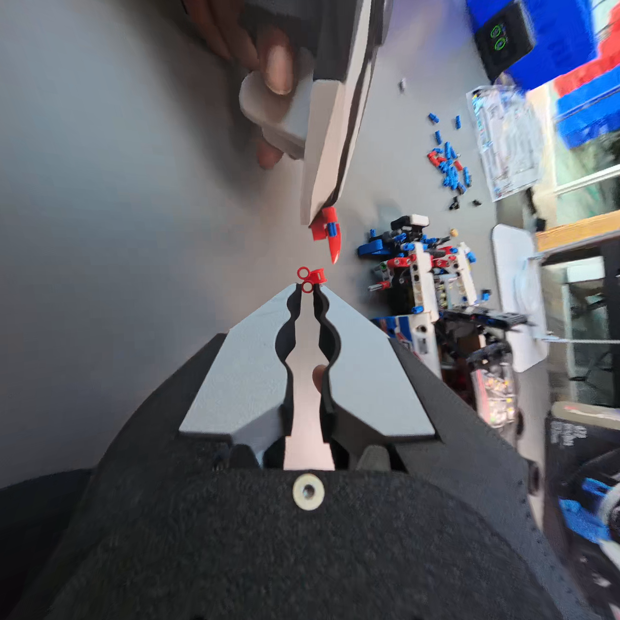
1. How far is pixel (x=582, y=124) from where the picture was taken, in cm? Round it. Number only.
341
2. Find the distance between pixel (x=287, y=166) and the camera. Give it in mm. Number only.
196
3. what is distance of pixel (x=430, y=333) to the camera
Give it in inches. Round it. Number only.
8
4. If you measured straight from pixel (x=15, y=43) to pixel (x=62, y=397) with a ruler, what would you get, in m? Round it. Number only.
0.16
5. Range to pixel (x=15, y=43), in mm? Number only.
118
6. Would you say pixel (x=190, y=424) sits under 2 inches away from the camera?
no
